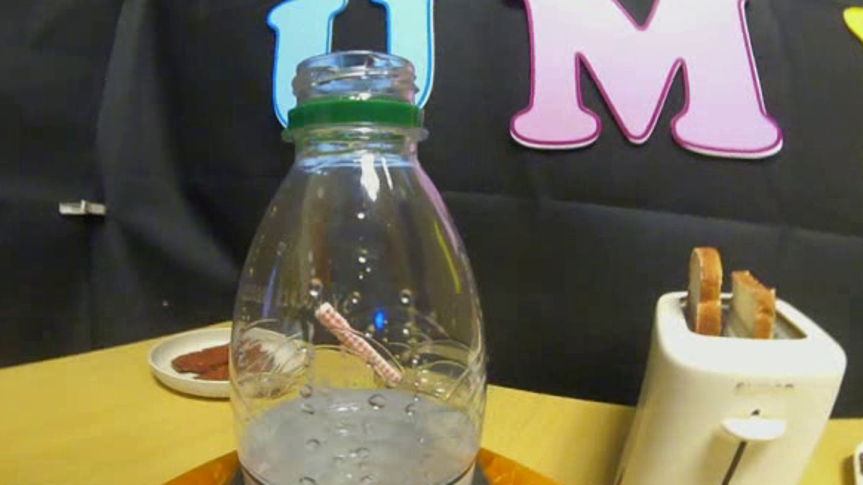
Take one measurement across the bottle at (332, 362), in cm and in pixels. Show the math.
Physical size ≈ 5.6 cm
Endpoints: (232, 362), (484, 362)
Size in the image = 484 - 232 = 252 px
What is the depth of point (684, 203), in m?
0.464
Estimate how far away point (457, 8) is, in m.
0.584
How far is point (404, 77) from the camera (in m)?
0.105
